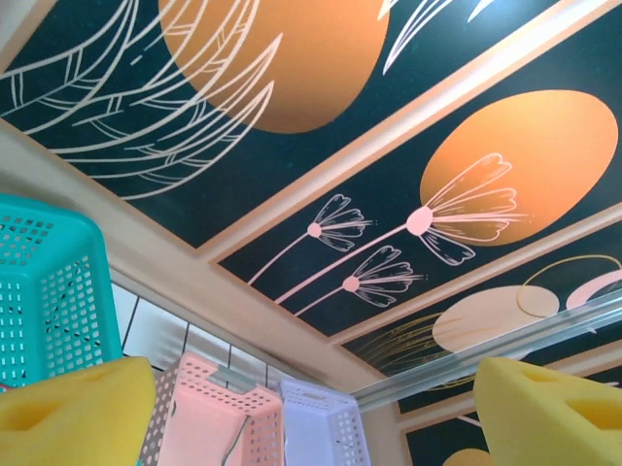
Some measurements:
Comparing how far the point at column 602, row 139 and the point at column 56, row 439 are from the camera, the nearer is the point at column 56, row 439.
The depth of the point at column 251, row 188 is 52.4 centimetres.
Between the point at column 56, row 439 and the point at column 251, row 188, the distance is 47.5 centimetres.
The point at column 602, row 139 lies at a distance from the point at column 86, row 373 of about 62.1 centimetres.
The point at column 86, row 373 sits 8.2 centimetres from the camera.
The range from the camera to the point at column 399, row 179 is 52.8 centimetres.
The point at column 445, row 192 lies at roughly 54.9 centimetres from the camera.
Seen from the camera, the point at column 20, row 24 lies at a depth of 37.2 centimetres.
